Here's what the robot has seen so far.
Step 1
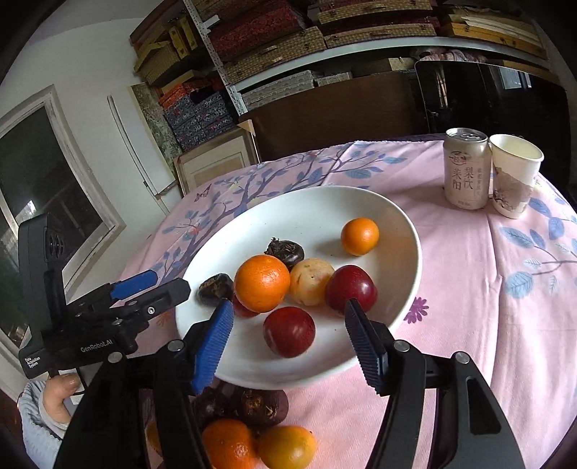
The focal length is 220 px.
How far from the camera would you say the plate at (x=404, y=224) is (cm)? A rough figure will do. 19 cm
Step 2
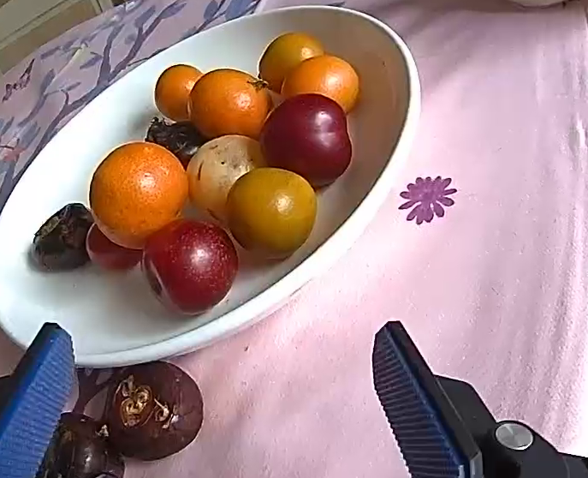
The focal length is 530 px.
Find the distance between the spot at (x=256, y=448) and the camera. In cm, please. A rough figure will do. 18 cm
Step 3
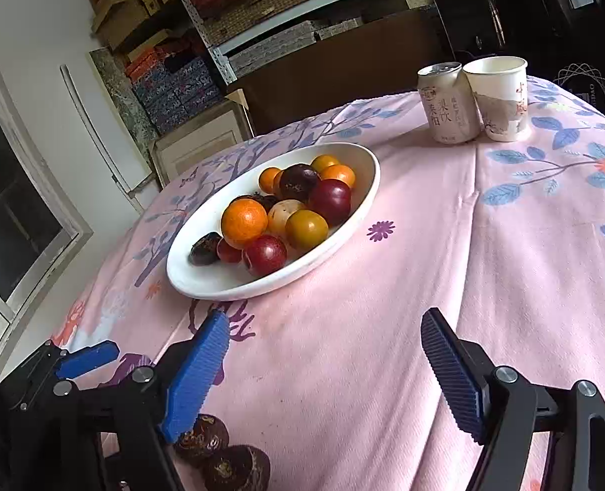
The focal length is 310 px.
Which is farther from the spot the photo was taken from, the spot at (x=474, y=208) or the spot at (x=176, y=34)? the spot at (x=176, y=34)
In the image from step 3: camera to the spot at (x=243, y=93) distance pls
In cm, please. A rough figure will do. 119 cm
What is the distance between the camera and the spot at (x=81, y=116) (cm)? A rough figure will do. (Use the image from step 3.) 115 cm
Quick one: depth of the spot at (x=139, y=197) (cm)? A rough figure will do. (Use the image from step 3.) 148 cm
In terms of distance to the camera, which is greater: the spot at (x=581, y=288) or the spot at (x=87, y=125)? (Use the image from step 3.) the spot at (x=87, y=125)
